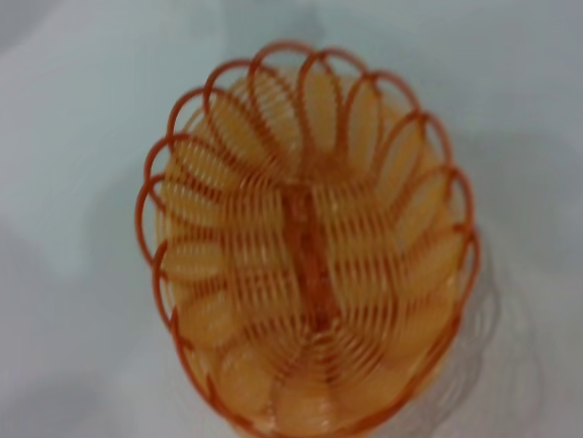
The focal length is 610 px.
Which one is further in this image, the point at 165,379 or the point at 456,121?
the point at 456,121

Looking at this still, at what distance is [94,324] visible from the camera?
0.992ft

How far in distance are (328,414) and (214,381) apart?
45mm

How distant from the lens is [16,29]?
0.428 meters

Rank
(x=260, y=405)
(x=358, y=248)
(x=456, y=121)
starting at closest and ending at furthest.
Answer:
(x=260, y=405)
(x=358, y=248)
(x=456, y=121)

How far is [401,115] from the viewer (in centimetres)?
27.6

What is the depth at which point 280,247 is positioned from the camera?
0.278 metres

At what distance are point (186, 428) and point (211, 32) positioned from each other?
0.816ft

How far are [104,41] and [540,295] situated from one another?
1.015 ft

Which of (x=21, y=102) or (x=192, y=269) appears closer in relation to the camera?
(x=192, y=269)

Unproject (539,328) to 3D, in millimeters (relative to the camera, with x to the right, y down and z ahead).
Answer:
(110, 48, 272)

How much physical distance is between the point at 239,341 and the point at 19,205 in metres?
0.171

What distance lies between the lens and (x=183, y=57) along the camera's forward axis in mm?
392

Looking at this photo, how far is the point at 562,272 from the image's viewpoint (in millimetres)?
285

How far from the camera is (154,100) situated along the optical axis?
376 mm

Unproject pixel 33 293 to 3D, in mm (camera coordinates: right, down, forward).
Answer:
(-132, 38, 316)

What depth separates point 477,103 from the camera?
1.122ft

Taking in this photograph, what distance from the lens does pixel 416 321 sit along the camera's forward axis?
248 mm

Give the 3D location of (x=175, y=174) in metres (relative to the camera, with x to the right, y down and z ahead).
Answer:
(-0.052, -0.020, 0.275)

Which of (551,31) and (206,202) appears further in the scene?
(551,31)

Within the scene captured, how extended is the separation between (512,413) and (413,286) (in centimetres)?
6.6

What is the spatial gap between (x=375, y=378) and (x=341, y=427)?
0.024 meters

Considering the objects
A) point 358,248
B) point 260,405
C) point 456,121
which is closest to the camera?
point 260,405
